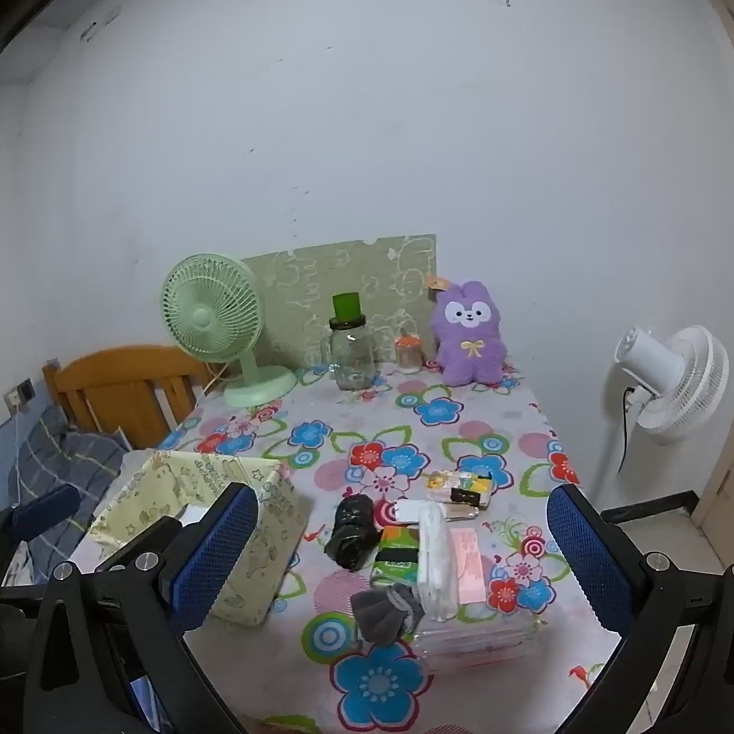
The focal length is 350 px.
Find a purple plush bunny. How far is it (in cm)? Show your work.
Pixel: (466, 314)
Endpoints: (438, 338), (498, 330)
Size in the image = sqrt((498 - 438)^2 + (338 - 330)^2) = 61 px
True size: about 12.3 cm
Depth = focal length * true size / size in the image = 350 * 12.3 / 61 = 70.6 cm
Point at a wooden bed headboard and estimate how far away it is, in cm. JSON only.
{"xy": [108, 385], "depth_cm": 85.2}
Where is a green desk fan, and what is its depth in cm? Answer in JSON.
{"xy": [208, 296], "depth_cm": 52.8}
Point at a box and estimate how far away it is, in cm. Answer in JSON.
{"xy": [174, 480], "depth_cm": 37.9}
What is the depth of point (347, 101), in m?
0.552
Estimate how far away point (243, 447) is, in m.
0.544
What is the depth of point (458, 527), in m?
0.365
